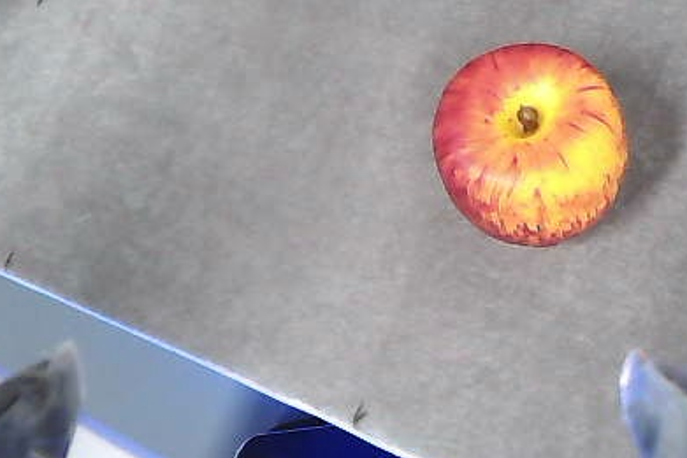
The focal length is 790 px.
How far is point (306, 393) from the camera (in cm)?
34.9
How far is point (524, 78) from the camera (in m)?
0.282
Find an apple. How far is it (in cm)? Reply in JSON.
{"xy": [529, 127], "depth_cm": 28.0}
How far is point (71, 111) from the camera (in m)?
0.445
